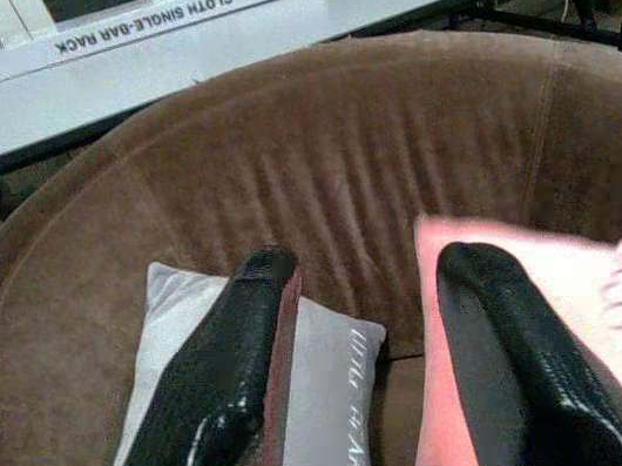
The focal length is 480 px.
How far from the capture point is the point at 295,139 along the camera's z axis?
553mm

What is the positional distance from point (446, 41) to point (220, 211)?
12.99 inches

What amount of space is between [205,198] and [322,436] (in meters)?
0.286

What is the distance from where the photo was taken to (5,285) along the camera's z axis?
49.8 centimetres

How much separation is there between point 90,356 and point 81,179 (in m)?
0.200

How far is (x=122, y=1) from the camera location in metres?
1.228

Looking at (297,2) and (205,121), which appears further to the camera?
(297,2)

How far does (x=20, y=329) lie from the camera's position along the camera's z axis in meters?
0.482

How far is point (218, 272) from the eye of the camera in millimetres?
560

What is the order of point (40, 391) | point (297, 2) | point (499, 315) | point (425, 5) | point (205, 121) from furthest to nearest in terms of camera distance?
1. point (297, 2)
2. point (425, 5)
3. point (205, 121)
4. point (40, 391)
5. point (499, 315)

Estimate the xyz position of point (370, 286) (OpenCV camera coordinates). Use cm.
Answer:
(7.1, 6.4, 57.3)

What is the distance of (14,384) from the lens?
0.466 m

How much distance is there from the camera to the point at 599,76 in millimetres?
465

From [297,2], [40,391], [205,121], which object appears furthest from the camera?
[297,2]

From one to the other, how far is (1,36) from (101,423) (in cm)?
110.3

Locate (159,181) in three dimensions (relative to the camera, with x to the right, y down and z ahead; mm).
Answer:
(-173, -59, 555)

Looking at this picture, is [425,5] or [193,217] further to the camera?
[425,5]

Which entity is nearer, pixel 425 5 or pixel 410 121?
pixel 410 121

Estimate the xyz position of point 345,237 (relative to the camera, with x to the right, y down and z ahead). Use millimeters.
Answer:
(40, 5, 558)

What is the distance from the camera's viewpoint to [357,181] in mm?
547

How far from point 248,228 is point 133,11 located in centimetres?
64.5

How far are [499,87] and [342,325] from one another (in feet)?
1.017

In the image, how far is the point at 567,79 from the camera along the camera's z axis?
1.577 feet
